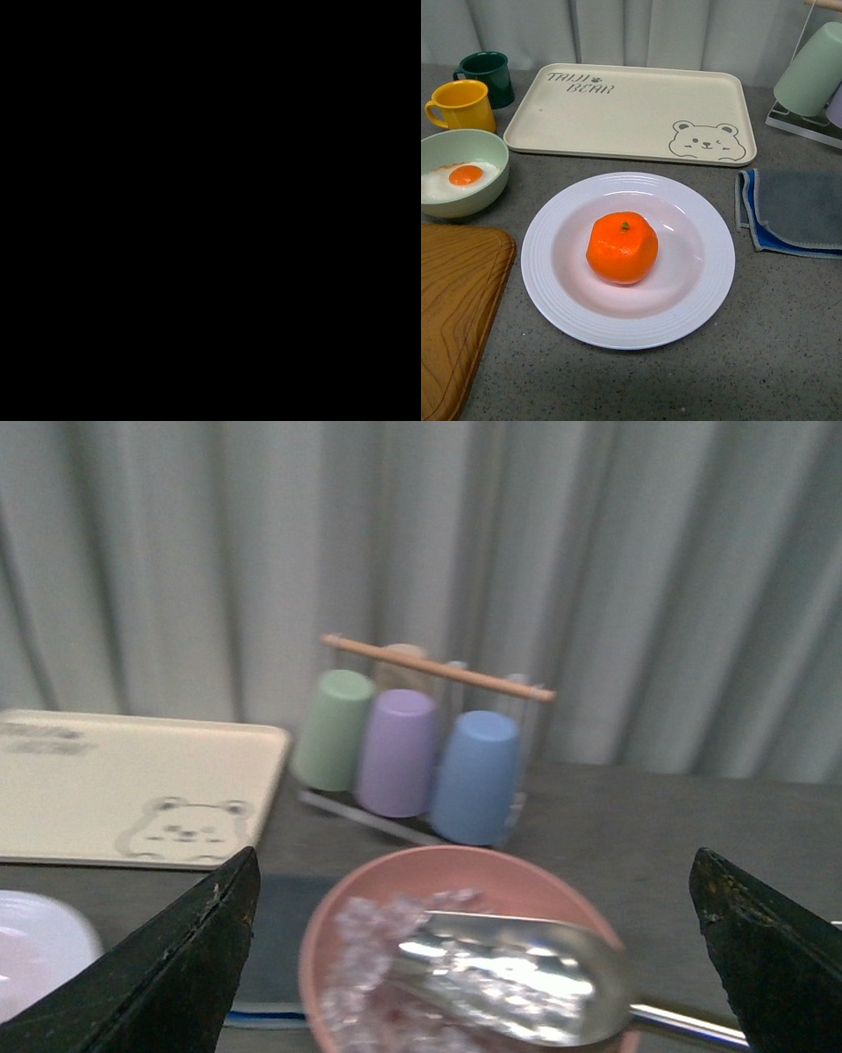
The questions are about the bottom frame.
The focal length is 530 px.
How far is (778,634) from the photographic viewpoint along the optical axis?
0.670 meters

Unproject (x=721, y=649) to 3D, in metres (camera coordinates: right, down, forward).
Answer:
(0.383, -0.120, 0.665)

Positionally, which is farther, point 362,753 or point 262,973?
point 362,753

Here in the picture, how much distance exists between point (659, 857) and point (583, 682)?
258mm

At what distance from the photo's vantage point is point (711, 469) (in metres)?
0.576

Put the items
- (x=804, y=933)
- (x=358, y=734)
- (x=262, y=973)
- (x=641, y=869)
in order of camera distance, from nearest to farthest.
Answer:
(x=804, y=933)
(x=262, y=973)
(x=358, y=734)
(x=641, y=869)

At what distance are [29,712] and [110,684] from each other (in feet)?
0.391

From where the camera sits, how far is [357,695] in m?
0.493

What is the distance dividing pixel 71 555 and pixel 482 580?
0.473 m

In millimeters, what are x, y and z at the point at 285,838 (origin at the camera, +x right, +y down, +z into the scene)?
(-142, 98, 545)

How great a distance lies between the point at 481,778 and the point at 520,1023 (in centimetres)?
20.1

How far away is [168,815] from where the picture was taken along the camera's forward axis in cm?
55.1

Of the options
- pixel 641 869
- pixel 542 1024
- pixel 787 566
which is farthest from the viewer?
pixel 787 566

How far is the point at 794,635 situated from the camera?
0.657 m

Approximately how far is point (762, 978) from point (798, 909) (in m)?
0.012

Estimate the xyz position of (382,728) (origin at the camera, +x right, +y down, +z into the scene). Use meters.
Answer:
(-0.036, -0.014, 0.475)

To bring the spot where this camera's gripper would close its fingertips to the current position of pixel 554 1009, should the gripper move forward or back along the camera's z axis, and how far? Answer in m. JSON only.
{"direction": "forward", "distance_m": 0.204}

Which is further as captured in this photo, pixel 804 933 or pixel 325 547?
pixel 325 547

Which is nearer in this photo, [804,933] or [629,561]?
[804,933]

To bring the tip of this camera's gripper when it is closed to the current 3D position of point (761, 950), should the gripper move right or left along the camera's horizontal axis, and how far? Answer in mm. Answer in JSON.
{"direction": "right", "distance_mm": 45}

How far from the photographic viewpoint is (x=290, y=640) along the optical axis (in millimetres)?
650

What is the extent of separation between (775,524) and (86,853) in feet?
2.665

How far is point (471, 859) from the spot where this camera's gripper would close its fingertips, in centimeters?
31.3

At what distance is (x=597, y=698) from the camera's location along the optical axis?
0.722 metres

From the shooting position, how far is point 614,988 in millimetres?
301

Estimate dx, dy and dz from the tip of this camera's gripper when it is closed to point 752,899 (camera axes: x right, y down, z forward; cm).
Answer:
(4.5, 0.2, -1.7)

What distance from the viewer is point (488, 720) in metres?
0.469
